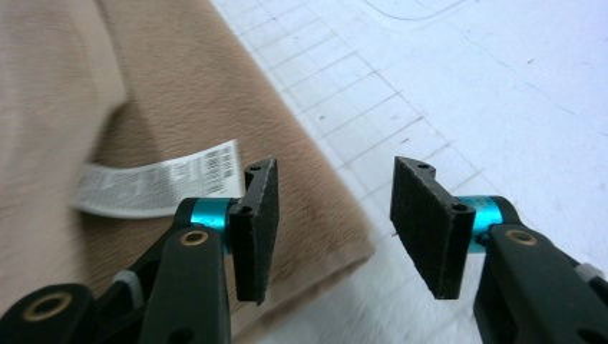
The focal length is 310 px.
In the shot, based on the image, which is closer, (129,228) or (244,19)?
(129,228)

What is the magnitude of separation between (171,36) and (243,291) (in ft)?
0.616

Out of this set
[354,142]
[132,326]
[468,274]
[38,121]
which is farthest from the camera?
[38,121]

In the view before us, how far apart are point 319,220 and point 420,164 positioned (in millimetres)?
44

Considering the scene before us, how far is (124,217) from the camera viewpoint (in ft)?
0.443

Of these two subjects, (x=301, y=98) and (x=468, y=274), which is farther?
(x=301, y=98)

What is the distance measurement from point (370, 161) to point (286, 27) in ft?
0.352

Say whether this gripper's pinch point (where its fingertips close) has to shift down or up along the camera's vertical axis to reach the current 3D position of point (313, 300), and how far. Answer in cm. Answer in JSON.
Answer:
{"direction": "down", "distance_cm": 4.4}

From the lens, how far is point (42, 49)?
208 mm

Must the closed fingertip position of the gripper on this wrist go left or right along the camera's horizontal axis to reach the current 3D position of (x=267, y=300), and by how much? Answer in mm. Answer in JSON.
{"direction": "left", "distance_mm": 22}

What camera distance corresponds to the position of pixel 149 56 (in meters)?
0.195

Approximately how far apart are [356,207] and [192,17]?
17.1cm

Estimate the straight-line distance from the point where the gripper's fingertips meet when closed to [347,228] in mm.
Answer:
24

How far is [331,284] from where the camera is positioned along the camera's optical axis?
125 millimetres

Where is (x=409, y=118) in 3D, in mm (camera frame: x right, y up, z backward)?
(54, 27, -157)

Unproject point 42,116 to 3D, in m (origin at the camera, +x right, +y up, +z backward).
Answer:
(-0.152, 0.032, -0.180)

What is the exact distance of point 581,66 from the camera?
0.162 meters

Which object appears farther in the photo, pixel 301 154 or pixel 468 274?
pixel 301 154

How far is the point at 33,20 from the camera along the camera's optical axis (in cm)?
22.5

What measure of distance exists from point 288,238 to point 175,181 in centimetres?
6.7

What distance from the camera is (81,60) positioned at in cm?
19.9

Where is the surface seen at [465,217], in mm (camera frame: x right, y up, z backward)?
(36, -10, -70)

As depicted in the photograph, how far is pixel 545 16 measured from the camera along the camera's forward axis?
180 mm

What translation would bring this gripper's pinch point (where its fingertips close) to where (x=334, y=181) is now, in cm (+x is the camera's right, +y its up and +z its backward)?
(0.5, 0.2, -2.7)

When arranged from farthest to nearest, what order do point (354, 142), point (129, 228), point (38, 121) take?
point (38, 121) → point (354, 142) → point (129, 228)

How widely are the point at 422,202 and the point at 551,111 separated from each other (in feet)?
0.391

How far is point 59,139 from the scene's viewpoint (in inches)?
6.73
